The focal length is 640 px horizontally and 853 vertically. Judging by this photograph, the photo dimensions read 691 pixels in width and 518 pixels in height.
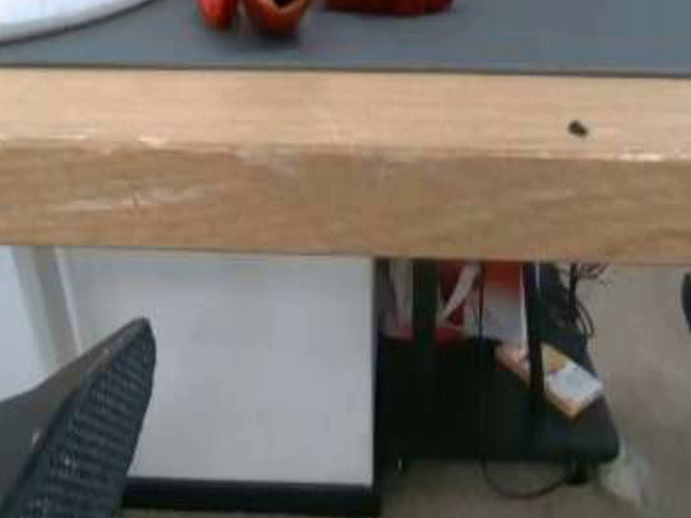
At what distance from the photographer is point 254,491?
3.587ft

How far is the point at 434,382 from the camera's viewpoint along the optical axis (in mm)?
1248

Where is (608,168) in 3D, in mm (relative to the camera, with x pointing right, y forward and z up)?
(59, 141, 15)

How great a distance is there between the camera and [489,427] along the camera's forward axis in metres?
1.16

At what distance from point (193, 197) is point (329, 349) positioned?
2.784 ft

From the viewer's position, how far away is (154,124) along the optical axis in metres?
0.16

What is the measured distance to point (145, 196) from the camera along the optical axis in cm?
15.3

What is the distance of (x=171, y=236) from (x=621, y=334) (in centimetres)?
148.8

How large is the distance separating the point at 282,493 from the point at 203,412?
0.17 m

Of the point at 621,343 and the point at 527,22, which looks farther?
the point at 621,343

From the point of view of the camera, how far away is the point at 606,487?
112.1 centimetres

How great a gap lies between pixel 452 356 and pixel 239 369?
47.4 cm

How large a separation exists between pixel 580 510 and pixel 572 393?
164 millimetres

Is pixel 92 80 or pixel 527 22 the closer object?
pixel 92 80

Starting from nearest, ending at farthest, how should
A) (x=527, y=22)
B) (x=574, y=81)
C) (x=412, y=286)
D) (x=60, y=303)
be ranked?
(x=574, y=81), (x=527, y=22), (x=60, y=303), (x=412, y=286)

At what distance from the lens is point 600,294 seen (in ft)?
5.23

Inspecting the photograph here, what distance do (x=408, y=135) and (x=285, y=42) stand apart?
7.5 centimetres

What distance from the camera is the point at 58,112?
165 millimetres

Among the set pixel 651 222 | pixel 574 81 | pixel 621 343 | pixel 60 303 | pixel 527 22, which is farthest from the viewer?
pixel 621 343

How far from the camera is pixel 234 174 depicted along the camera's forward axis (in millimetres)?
149

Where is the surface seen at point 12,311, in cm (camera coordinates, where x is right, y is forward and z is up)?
(-53.6, 103.0, -6.3)

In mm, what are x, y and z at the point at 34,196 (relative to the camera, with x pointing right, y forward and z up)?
(-75, 155, 11)
